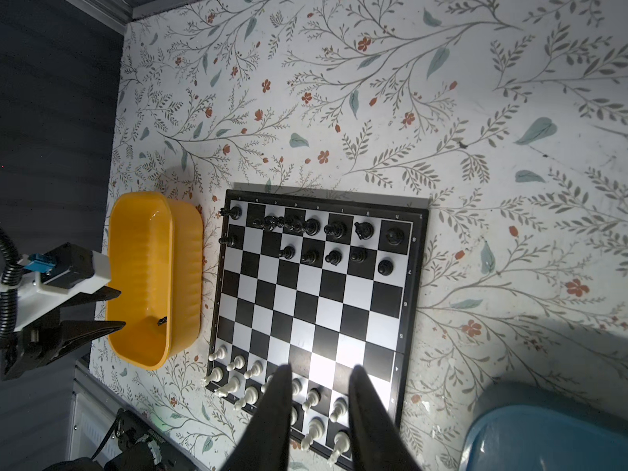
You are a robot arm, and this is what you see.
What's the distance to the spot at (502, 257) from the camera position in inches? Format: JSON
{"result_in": 9.8}
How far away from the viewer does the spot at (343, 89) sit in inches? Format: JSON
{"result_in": 12.8}
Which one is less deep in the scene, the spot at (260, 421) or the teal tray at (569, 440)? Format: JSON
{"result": "spot at (260, 421)"}
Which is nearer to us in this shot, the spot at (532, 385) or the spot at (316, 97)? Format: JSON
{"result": "spot at (532, 385)"}
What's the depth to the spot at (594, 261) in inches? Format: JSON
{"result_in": 8.6}
